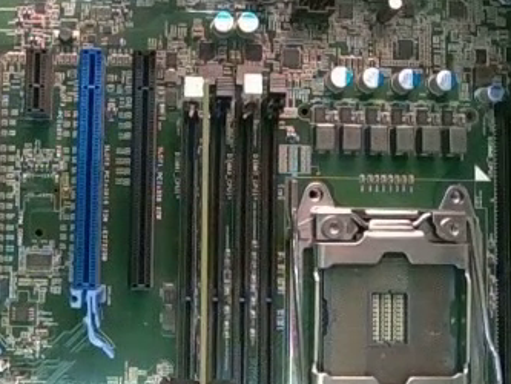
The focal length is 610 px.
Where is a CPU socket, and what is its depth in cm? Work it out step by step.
Position in the image: (387, 314)
Opposite edges: (287, 317), (487, 317)
Apparent size = 487 - 287 = 200 px
True size ~ 7.8 cm
Distance = focal length * true size / apparent size = 610 * 7.8 / 200 = 23.8 cm
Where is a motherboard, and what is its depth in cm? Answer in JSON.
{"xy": [111, 175], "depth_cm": 23.5}
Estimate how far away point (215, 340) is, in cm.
23.1
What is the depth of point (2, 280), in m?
0.232
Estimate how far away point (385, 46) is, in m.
0.241
